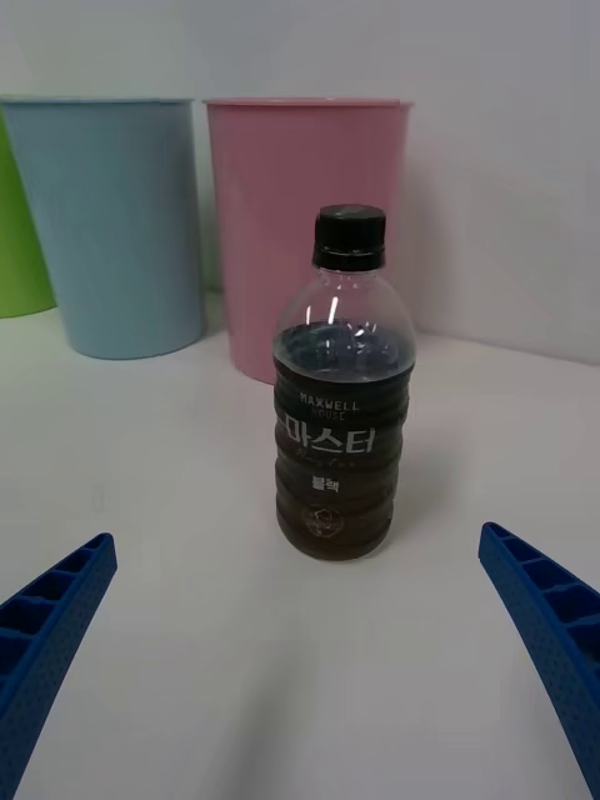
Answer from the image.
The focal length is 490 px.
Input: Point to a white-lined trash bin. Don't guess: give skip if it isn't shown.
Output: skip
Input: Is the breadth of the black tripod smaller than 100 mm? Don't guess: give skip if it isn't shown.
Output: skip
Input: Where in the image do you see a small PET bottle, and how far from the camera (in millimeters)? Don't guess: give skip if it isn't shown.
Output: <344, 408>, 218 mm
